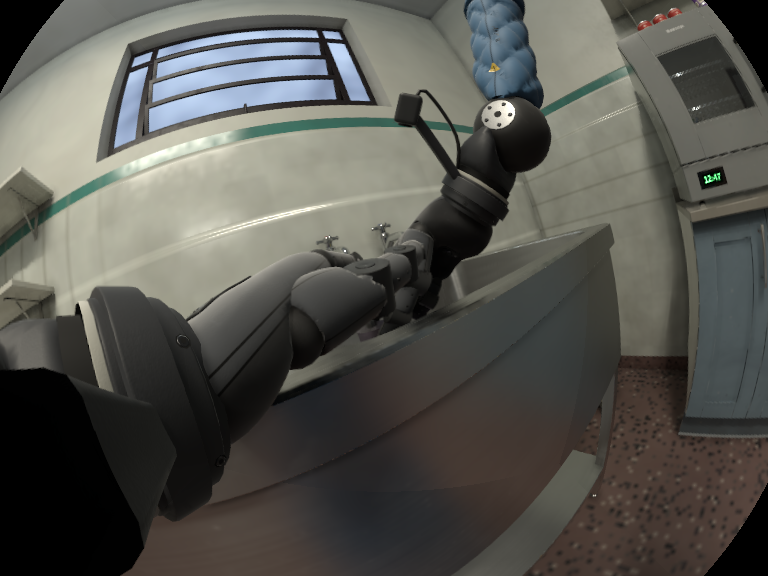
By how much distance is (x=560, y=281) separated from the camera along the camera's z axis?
240mm

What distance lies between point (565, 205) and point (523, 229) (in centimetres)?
29.8

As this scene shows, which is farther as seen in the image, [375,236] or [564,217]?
[564,217]

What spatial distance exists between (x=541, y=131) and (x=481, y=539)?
0.403 m

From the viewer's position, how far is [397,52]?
1006mm

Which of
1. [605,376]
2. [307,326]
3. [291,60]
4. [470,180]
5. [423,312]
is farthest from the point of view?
[291,60]

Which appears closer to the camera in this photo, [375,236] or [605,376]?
[605,376]

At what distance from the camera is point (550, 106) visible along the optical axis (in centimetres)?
95.6

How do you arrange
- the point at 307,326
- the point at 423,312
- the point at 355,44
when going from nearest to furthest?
the point at 307,326
the point at 423,312
the point at 355,44

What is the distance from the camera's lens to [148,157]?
50.7cm

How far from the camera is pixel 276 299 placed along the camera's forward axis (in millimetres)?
79

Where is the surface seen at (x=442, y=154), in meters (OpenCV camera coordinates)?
(0.046, -0.105, 0.182)

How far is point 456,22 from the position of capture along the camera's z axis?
1088mm

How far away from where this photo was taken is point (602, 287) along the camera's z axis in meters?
0.337

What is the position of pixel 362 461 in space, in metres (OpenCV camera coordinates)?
(-0.013, 0.105, 0.133)

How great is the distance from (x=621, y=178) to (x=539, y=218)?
1.878 feet

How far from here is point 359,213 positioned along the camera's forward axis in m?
0.823

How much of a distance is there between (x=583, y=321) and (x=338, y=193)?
2.473ft

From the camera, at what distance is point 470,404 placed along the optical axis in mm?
173

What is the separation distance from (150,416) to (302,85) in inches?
49.98

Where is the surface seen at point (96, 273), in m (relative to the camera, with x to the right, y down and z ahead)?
(-0.849, -0.043, 0.422)

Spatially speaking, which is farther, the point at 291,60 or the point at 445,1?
the point at 445,1

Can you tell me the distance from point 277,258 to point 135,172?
1.939ft
